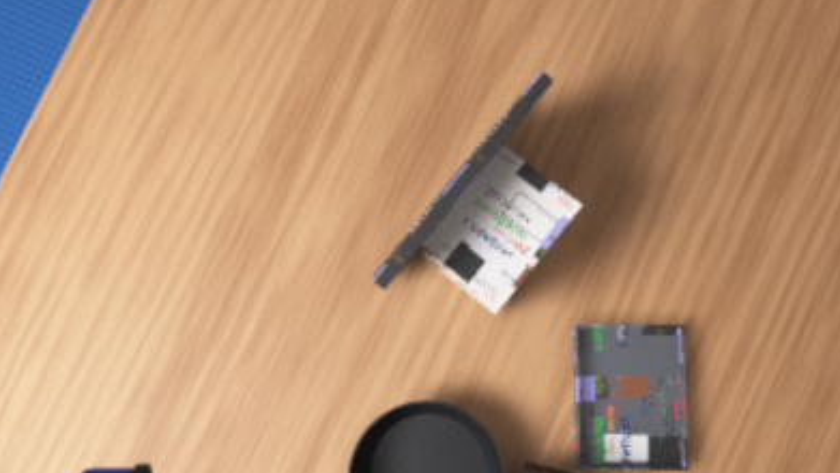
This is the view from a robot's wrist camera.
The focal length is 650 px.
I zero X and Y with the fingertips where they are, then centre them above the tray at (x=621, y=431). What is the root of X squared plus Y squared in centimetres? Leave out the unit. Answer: 9.8
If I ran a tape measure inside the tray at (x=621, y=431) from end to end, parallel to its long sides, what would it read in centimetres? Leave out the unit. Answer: 9.3
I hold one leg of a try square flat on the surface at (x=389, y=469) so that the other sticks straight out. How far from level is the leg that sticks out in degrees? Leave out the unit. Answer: 90
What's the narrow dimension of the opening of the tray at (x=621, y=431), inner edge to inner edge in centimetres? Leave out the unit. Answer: 6.9
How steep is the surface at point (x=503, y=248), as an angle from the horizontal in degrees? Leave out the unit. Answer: 0
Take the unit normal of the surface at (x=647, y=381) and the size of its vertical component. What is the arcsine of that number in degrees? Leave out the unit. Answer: 90
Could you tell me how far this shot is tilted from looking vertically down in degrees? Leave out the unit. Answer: 11
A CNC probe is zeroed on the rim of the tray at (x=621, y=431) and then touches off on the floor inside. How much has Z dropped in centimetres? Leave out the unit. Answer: 0.9
